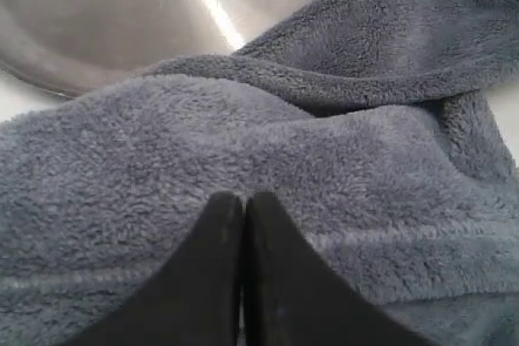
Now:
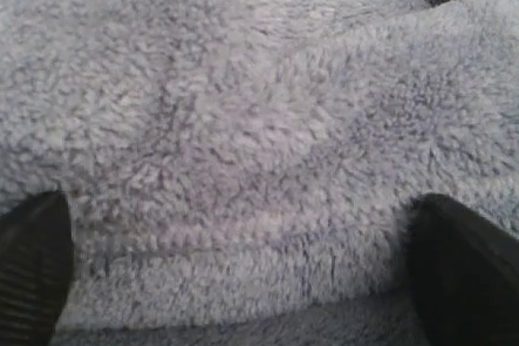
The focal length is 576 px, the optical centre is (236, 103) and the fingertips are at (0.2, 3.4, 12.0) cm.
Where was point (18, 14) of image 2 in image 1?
[26, 134]
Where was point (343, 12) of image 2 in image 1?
[253, 124]
